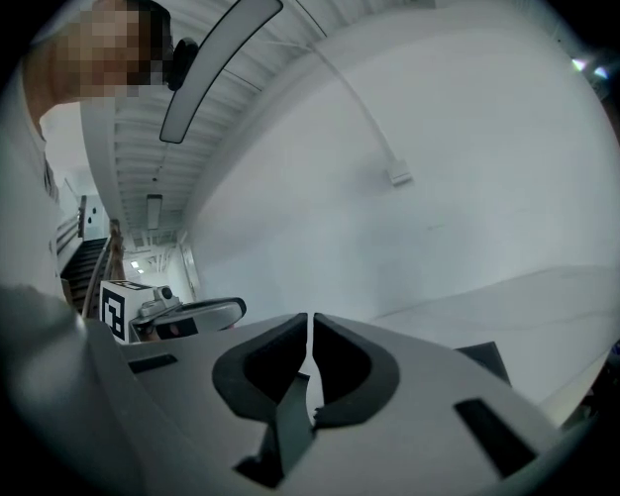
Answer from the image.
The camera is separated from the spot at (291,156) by 80.9 cm.
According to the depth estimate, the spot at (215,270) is 166.9 cm from the camera.
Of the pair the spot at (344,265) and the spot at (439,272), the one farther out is the spot at (344,265).
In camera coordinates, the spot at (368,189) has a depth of 61.7 cm.
